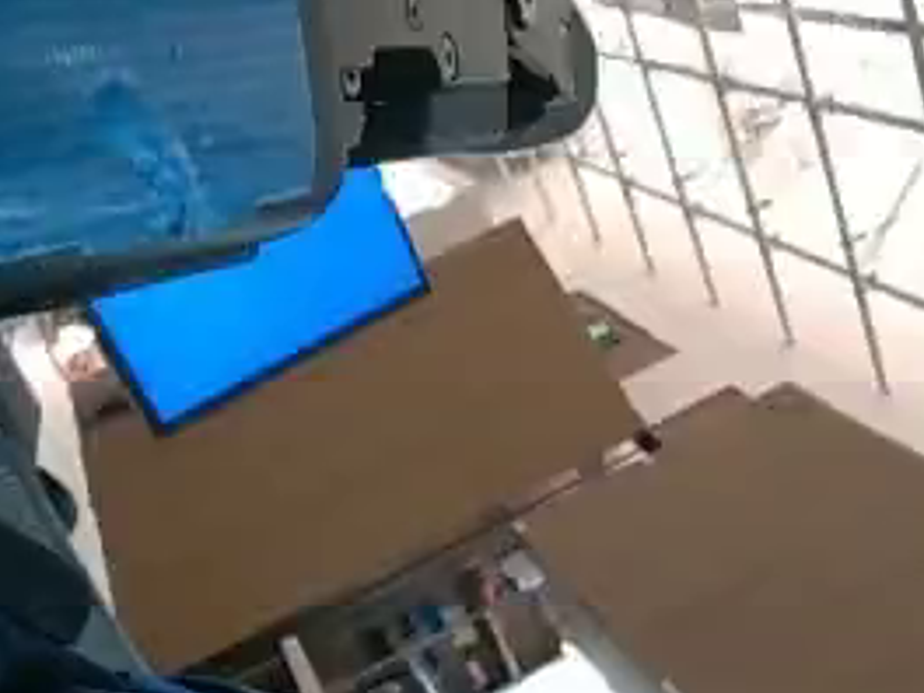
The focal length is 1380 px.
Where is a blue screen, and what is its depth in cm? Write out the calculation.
Pixel: (267, 299)
Edge pixels: (124, 370), (405, 227)
Apparent span = sqrt((405 - 124)**2 + (370 - 227)**2) = 315 px
Physical span ~ 34.5 cm
Depth = focal length * physical span / apparent span = 1380 * 34.5 / 315 = 151.1 cm
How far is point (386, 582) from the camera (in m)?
4.233
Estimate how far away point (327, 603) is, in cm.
419.4
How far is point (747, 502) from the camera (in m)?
3.437
